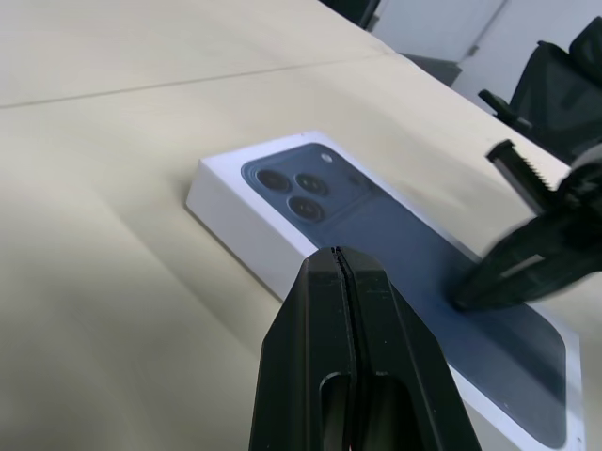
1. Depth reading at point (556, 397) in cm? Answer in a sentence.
Looking through the camera, point (556, 397) is about 14.1 centimeters away.
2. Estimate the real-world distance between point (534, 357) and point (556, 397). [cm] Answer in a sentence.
Point (534, 357) and point (556, 397) are 1.6 centimeters apart.
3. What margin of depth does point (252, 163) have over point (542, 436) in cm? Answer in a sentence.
From the viewpoint, point (252, 163) is farther than point (542, 436) by approximately 4.5 centimeters.
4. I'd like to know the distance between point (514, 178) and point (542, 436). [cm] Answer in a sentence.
Point (514, 178) and point (542, 436) sit about 12.3 centimeters from each other.
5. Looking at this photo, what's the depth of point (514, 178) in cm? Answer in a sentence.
Measured from the camera, point (514, 178) is 19.2 centimeters away.
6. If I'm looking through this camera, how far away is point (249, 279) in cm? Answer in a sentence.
The range from the camera to point (249, 279) is 16.2 centimeters.
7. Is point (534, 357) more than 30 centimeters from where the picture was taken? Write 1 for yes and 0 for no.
0
